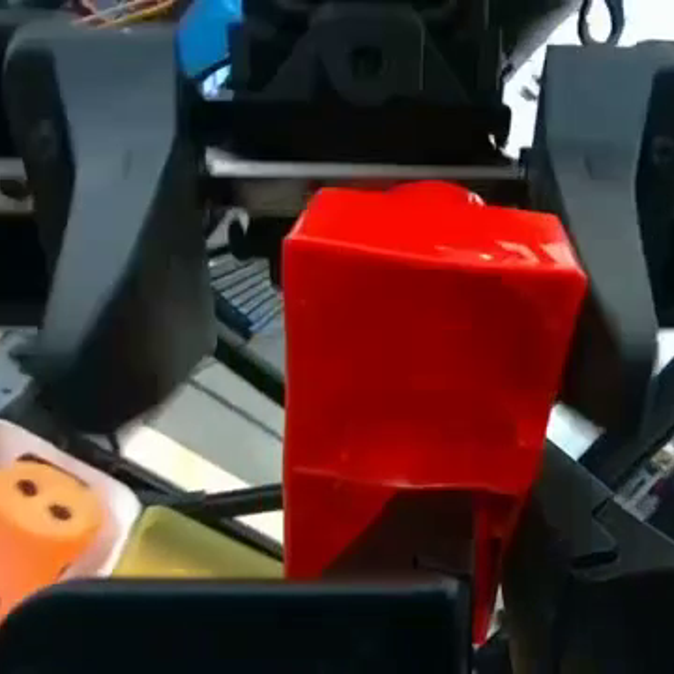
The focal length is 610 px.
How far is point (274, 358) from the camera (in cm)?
103.2
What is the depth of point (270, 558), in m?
0.589
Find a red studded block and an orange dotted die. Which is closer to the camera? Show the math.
Red studded block: pixel (435, 279), depth ~ 6.5 cm
Orange dotted die: pixel (19, 527), depth ~ 39.8 cm
Comparison: 6.5 < 39.8
Closer to the camera: red studded block
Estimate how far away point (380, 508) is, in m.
0.080
